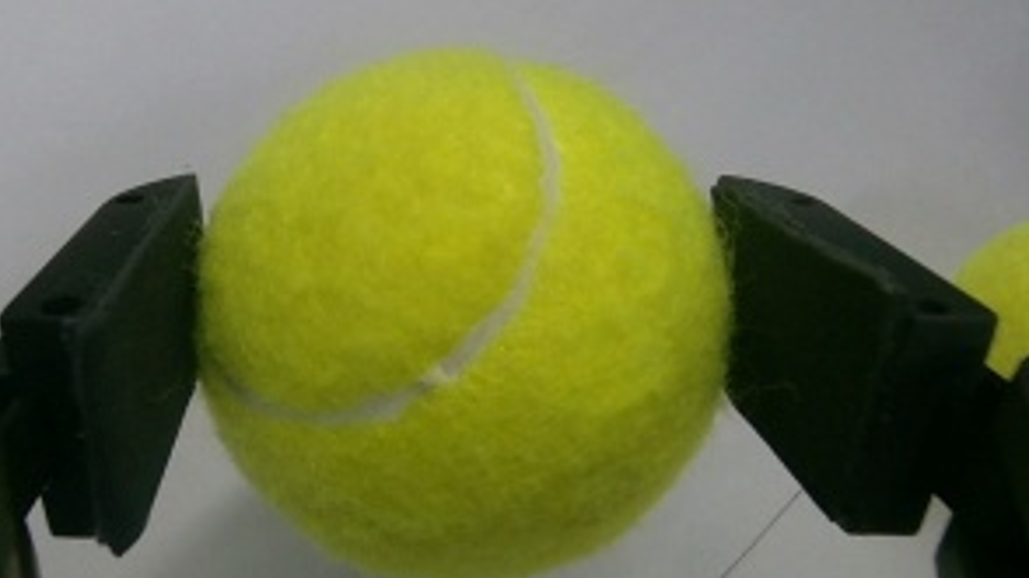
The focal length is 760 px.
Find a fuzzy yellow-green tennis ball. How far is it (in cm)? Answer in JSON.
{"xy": [467, 310], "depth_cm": 8.0}
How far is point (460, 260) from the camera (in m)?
0.080
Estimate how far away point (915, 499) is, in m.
0.082
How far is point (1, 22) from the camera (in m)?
0.207
